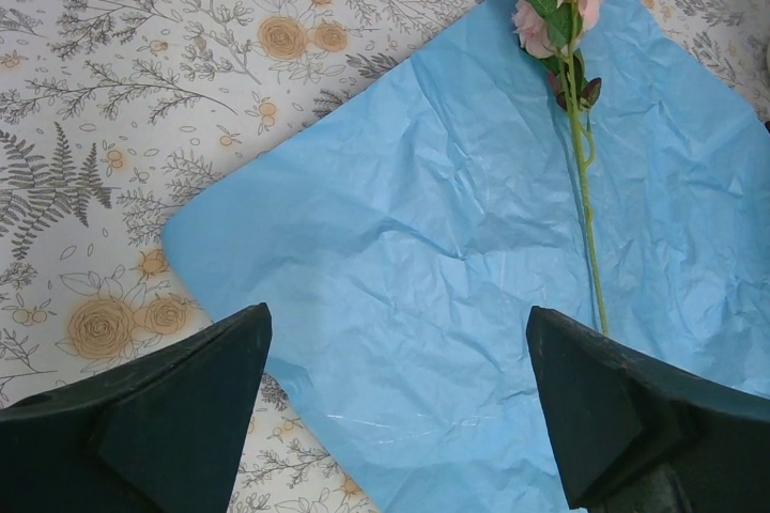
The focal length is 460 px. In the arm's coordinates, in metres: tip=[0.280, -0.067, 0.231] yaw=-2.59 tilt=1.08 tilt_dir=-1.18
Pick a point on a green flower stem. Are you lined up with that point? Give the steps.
Green flower stem: pixel (581, 133)
Where the gripper would land if lowered straight down: (323, 334)
Offset right in the picture ≈ 0.238 m
Offset up in the picture ≈ 0.194 m
Picture right, in the arm's axes = (cos(yaw), sin(yaw)) = (cos(-2.59), sin(-2.59)) = (-0.852, -0.524)
Picture up, in the arm's axes = (-sin(yaw), cos(yaw)) = (0.524, -0.852)
Move = offset right × picture right + offset up × picture up = 0.238 × (-0.852, -0.524) + 0.194 × (0.524, -0.852) = (-0.101, -0.290) m
Target = tip + move = (0.280, -0.067) + (-0.101, -0.290) = (0.179, -0.357) m
Length of the move = √((-0.101)² + (-0.290)²) = 0.307 m
Lined up (within 0.02 m)? 0.307 ≥ 0.02, so no
